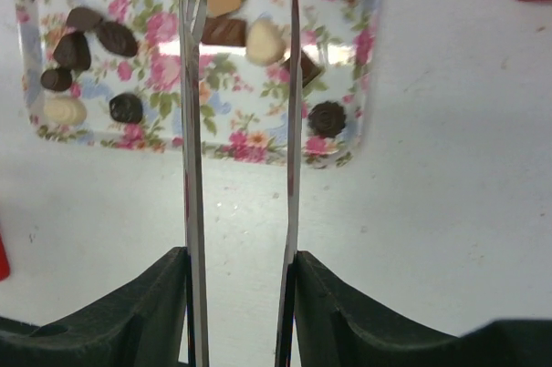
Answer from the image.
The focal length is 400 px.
**Question:** Suppose another picture is butted against this photo's right edge. Is the brown chocolate at (117,39) nearer that shared border than the opposite edge?
**Answer:** no

**Question:** To keep the brown chocolate at (117,39) in the shot while discarding one half, right or left, which half goes?
**Answer:** right

